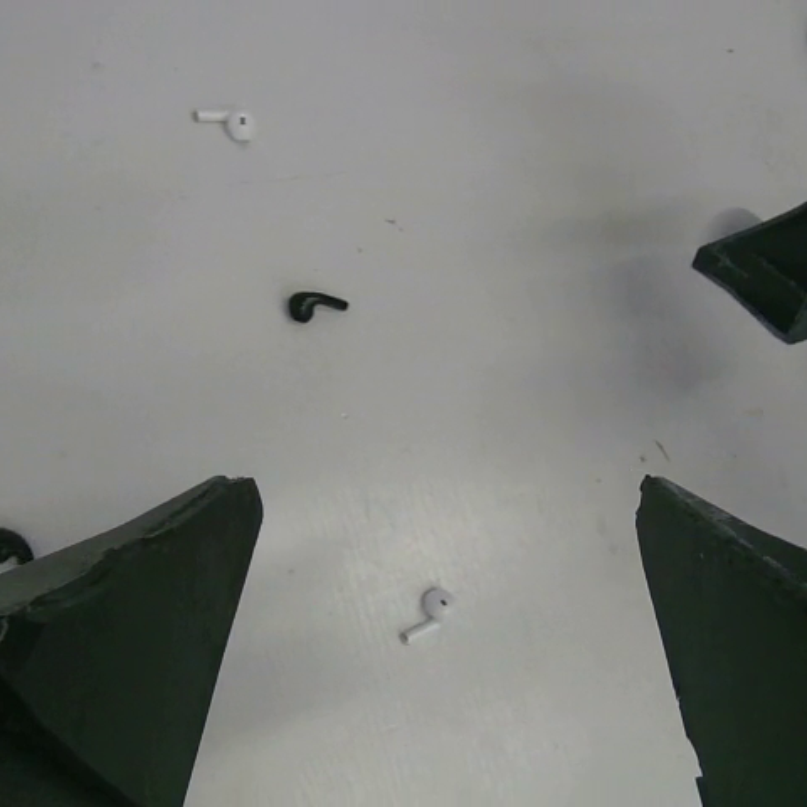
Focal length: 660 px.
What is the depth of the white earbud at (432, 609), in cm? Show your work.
True size: about 2.7 cm
Opposite edges: (416, 638), (443, 590)
Size in pixels = sqrt((443 - 416)^2 + (638 - 590)^2) = 55 px
Depth = focal length * true size / size in pixels = 660 * 2.7 / 55 = 32.4 cm
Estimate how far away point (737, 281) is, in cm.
33.6
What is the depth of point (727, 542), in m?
0.101
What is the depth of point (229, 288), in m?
0.344
